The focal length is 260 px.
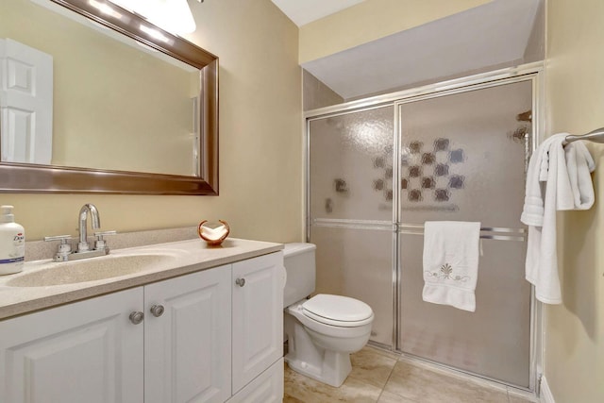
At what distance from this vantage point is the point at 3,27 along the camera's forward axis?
2.87ft

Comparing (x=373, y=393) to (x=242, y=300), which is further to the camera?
(x=373, y=393)

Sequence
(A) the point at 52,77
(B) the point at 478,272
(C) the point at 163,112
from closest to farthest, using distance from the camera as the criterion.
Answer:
(A) the point at 52,77
(C) the point at 163,112
(B) the point at 478,272

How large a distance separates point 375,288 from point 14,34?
2.26 m

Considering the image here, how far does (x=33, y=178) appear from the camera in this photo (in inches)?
35.9

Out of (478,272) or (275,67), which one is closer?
(478,272)

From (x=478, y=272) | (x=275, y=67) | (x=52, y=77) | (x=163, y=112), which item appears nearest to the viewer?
(x=52, y=77)

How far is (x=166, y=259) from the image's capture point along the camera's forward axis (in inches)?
41.6

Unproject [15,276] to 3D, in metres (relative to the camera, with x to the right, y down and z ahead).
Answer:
(-0.83, 0.22, 0.76)

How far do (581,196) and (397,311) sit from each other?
131 cm

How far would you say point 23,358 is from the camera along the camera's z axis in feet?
1.83

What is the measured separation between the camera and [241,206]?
1.71 meters

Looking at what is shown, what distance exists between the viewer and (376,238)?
78.9 inches

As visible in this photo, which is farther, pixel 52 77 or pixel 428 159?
pixel 428 159

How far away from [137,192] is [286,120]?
1.28m

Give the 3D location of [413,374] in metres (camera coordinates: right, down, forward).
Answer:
(0.72, 1.12, 1.70)

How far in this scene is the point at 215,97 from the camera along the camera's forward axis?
59.0 inches

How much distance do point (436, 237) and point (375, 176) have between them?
0.61 metres

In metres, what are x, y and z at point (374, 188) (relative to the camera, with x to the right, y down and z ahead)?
(0.55, -0.10, 2.01)

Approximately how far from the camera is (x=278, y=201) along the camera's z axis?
203 cm

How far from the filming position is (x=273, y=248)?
121 cm

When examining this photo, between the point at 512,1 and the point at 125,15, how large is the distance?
81.7 inches

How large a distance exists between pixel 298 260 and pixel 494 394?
137 centimetres
